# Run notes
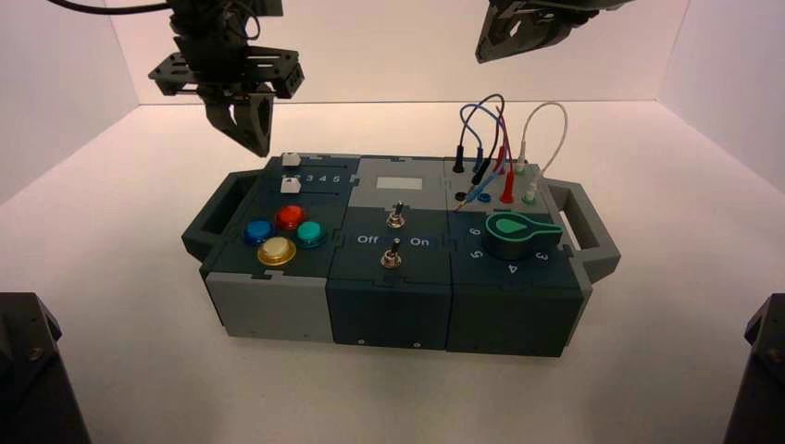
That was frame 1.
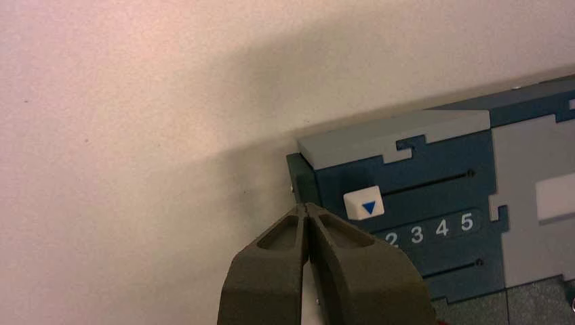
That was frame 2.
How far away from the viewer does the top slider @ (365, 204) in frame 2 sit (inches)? 5.7 inches
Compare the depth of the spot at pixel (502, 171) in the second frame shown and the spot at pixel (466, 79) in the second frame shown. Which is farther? The spot at pixel (466, 79) in the second frame shown
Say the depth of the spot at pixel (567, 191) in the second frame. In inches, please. 6.6 inches
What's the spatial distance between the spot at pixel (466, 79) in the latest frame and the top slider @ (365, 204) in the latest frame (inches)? 6.6 inches
